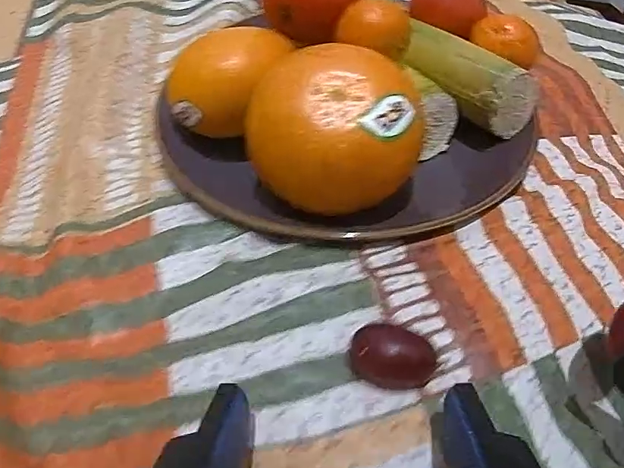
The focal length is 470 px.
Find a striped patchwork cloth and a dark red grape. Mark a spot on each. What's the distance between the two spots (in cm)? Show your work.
Striped patchwork cloth: pixel (43, 318), depth ≈ 15.8 cm
Dark red grape: pixel (392, 356), depth ≈ 13.9 cm
Gap in the image plane ≈ 13.6 cm
Depth gap = 15.8 − 13.9 = 1.9 cm
Straight-line distance = √(gap in the image plane² + depth gap²) = √(13.6² + 1.9²) = 13.7 cm
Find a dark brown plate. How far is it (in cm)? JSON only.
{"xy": [453, 208], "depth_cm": 18.4}
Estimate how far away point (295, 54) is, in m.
0.160
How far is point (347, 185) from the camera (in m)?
0.156
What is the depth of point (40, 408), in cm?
13.3
